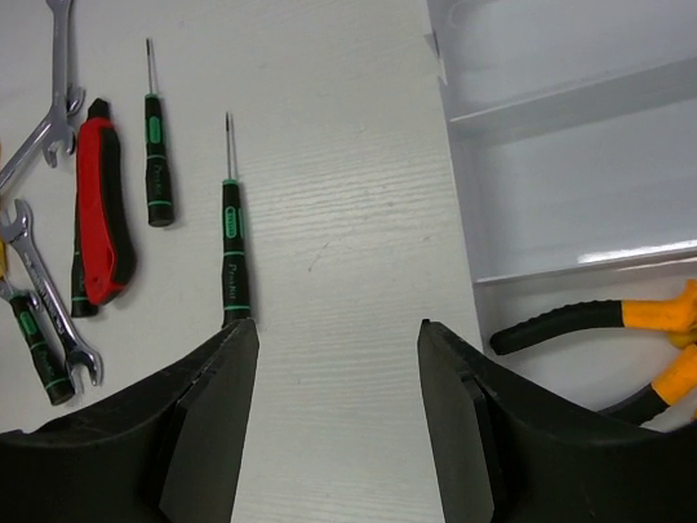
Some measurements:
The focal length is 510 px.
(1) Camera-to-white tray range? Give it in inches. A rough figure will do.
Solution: ~9 in
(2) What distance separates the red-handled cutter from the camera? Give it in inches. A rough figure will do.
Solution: ~14 in
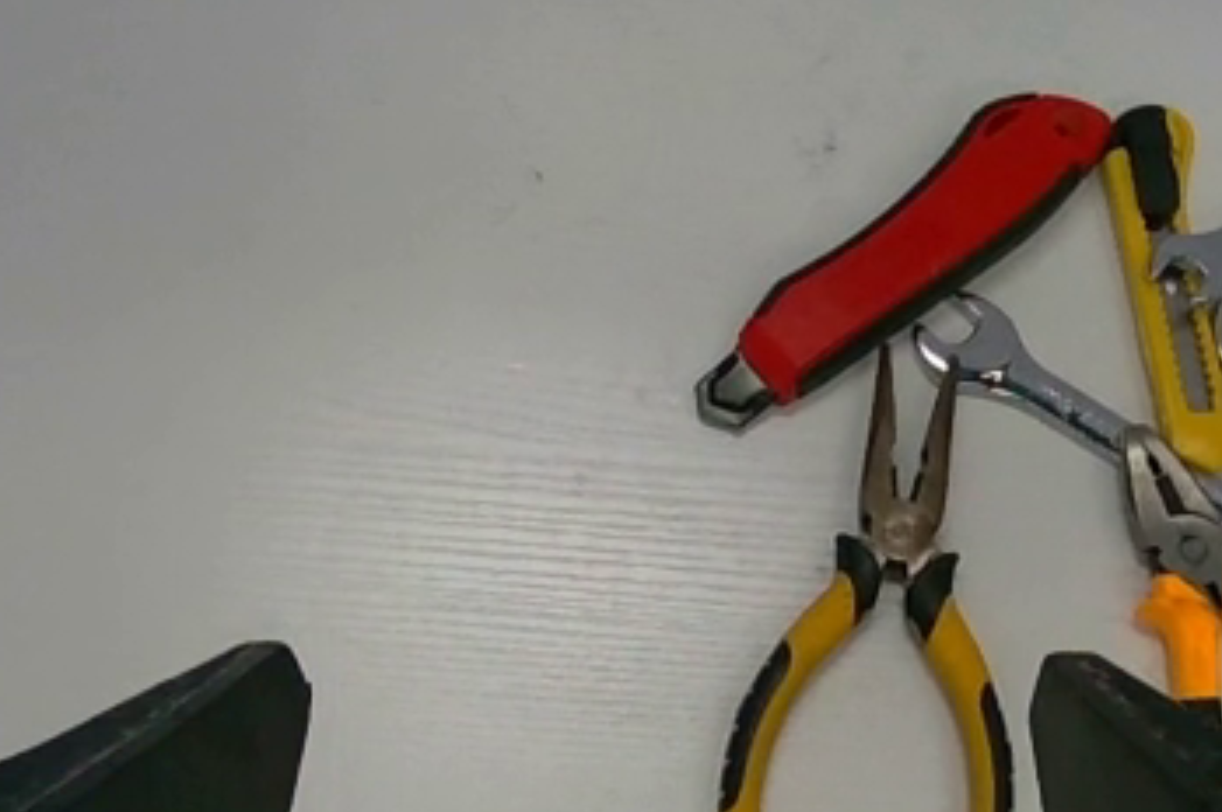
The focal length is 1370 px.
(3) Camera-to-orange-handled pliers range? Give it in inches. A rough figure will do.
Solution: ~15 in
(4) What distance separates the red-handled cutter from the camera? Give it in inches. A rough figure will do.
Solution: ~16 in
